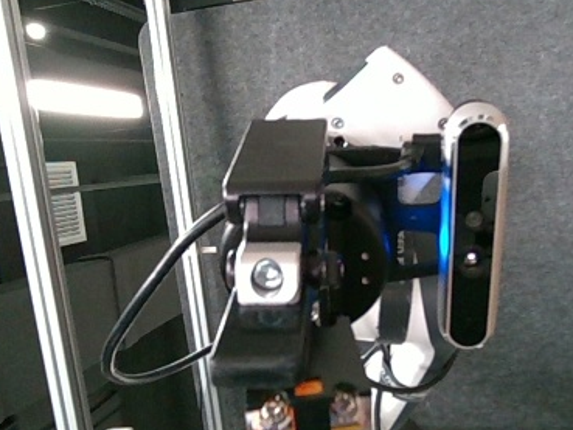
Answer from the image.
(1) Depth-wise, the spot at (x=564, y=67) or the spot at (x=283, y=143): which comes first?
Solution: spot at (x=283, y=143)
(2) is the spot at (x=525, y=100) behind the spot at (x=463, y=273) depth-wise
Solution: yes
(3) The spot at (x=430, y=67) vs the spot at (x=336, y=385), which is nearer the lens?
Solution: spot at (x=336, y=385)
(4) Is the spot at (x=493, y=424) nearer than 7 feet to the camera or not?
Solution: yes
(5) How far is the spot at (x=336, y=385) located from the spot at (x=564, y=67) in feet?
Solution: 4.3
